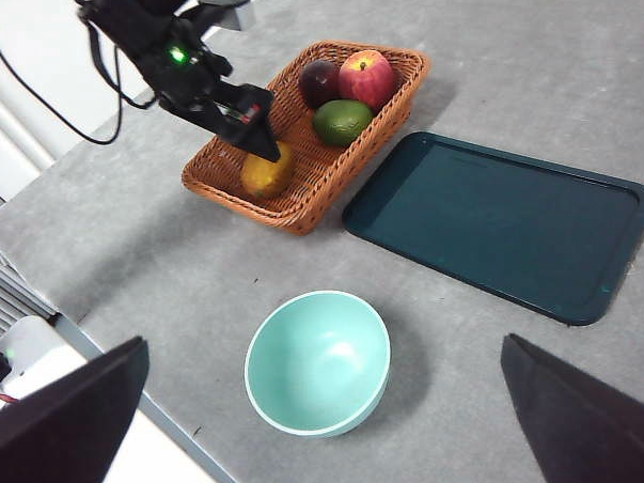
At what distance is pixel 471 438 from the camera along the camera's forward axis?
0.364 m

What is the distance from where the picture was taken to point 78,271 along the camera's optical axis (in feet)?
1.997

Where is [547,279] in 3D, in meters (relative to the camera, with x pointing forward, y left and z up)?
(0.418, -0.195, -0.033)

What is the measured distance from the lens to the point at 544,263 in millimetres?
428

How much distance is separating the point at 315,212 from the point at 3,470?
448 mm

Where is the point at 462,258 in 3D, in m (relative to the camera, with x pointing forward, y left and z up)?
(0.456, -0.133, -0.016)

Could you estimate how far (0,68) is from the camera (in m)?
1.235

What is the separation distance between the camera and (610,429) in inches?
3.23

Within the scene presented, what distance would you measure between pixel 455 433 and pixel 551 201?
24.0 centimetres

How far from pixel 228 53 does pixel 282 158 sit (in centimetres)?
40.3

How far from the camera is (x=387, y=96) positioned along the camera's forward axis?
1.876 feet

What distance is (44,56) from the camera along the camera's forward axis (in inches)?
51.12

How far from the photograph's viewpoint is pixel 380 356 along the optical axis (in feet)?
1.292

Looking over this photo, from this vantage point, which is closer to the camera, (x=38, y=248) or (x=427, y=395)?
(x=427, y=395)

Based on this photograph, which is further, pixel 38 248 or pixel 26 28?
pixel 26 28

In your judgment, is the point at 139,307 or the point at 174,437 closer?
the point at 174,437

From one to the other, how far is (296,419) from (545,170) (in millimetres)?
343

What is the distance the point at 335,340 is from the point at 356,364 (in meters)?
0.029

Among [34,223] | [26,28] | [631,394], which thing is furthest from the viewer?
[26,28]

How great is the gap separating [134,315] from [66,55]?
112.0 cm

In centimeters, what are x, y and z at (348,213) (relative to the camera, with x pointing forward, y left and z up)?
(53.2, -3.0, 3.1)

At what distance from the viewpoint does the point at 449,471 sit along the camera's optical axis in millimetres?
355

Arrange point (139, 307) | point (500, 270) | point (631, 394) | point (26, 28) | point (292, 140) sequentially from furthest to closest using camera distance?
point (26, 28) → point (292, 140) → point (139, 307) → point (500, 270) → point (631, 394)
